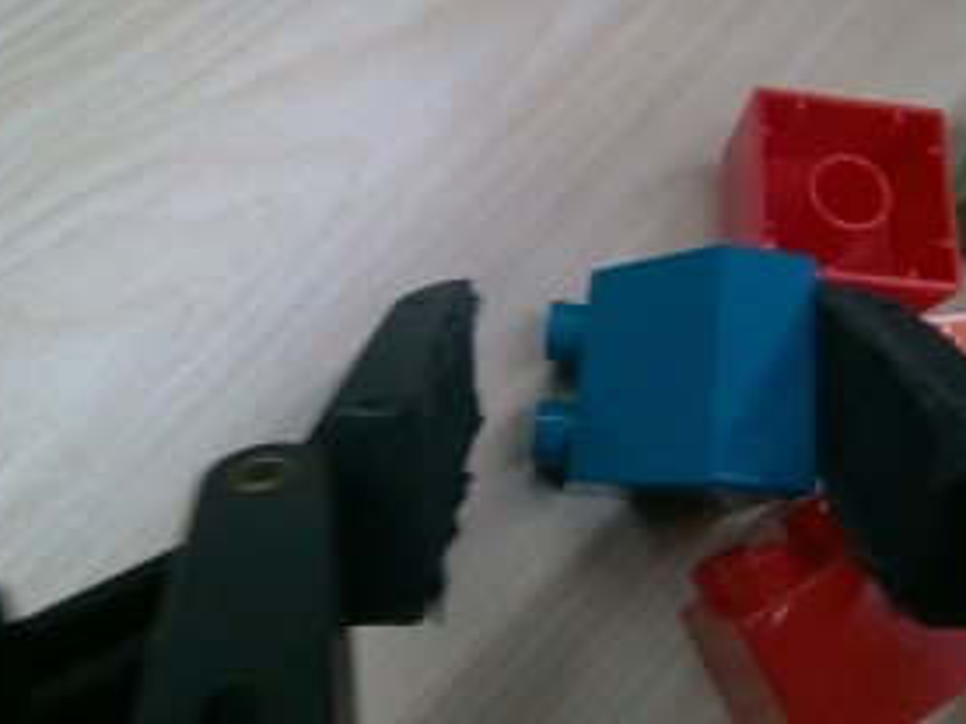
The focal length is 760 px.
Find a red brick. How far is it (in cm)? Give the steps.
Location: (852, 190)
Endpoints: (723, 183), (952, 212)
Size in pixels = √((952 - 723)² + (212 - 183)²) = 231 px
Actual size ≈ 3.7 cm
Depth = focal length × actual size / size in pixels = 760 × 3.7 / 231 = 12.2 cm
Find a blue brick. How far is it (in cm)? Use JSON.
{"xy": [694, 372], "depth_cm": 8.7}
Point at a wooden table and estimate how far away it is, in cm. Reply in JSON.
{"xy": [187, 96], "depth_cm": 13.7}
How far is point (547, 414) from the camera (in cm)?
9.9
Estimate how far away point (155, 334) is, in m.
0.123
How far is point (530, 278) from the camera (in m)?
0.132
